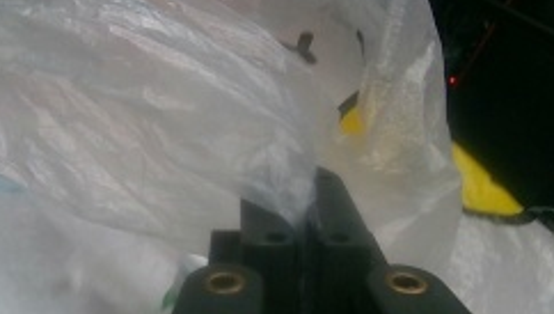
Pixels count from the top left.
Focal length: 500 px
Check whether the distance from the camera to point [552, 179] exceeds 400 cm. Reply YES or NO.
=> NO
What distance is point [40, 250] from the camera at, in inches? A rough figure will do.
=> Point [40, 250] sits 11 in from the camera.
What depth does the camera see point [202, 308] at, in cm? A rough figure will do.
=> Seen from the camera, point [202, 308] lies at a depth of 7 cm.
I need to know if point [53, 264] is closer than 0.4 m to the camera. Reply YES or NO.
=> YES
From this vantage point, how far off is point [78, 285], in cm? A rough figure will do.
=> In camera coordinates, point [78, 285] has a depth of 26 cm.
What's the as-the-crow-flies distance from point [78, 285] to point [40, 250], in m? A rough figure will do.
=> The distance from point [78, 285] to point [40, 250] is 0.03 m.
